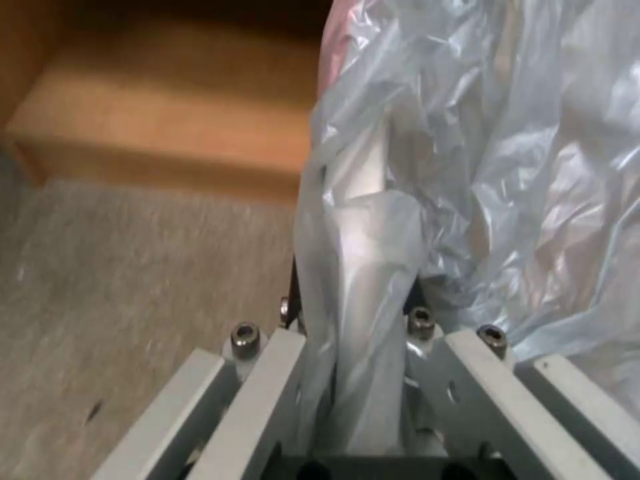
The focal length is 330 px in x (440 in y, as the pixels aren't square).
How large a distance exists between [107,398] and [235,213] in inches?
7.68

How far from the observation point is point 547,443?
60 millimetres

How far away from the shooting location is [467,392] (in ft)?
0.26

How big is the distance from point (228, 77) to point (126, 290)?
0.748 ft

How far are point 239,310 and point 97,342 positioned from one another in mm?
141

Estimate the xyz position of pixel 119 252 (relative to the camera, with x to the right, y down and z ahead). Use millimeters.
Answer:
(-227, 11, 366)

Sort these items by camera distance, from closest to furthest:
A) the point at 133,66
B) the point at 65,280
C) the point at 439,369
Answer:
the point at 439,369
the point at 65,280
the point at 133,66

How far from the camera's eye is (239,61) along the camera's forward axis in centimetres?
43.2

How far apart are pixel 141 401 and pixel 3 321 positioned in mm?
157

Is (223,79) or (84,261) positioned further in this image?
(223,79)

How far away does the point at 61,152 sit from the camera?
362mm

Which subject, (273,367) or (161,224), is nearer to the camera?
(273,367)

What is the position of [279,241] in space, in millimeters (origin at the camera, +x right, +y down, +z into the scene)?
(-48, 1, 394)

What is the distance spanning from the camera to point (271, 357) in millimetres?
83

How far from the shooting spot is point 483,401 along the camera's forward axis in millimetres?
72

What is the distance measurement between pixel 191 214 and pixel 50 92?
18.5cm

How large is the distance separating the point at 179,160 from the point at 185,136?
2.2cm

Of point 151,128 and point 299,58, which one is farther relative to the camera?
point 299,58

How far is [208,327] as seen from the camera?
0.34 meters

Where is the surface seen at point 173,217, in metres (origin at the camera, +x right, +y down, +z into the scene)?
(-0.177, -0.020, 0.391)

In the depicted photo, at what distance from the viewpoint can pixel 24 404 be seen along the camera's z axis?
0.29 m

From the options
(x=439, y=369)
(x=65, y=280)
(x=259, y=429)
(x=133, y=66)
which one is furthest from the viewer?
(x=133, y=66)

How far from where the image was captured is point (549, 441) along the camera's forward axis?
0.06 m
